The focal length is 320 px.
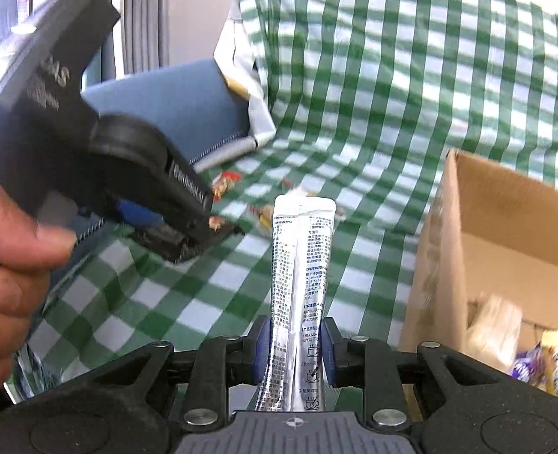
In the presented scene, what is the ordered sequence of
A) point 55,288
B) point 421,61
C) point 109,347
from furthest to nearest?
point 421,61 > point 55,288 > point 109,347

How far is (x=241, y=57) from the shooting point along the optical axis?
21.38 inches

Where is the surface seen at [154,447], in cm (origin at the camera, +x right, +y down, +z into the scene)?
(-2.3, 3.9, 4.4)

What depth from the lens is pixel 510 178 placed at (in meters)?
0.307

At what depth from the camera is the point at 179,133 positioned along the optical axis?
1.413 feet

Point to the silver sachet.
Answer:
[299,287]

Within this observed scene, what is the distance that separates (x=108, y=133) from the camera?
11.3 cm

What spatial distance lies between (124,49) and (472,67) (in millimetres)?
839

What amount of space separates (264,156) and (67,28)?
0.464 metres

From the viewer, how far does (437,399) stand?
6.1 centimetres

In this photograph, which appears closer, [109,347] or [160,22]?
[109,347]

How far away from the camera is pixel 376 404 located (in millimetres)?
58

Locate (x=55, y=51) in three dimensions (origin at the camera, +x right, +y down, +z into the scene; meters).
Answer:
(-0.088, -0.070, 0.088)

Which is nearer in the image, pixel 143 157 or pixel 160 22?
pixel 143 157

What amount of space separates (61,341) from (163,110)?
31.6 centimetres

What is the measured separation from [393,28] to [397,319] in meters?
0.539

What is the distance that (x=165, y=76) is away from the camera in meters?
0.429

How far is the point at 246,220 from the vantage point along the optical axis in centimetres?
40.8

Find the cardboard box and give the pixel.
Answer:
(449, 236)
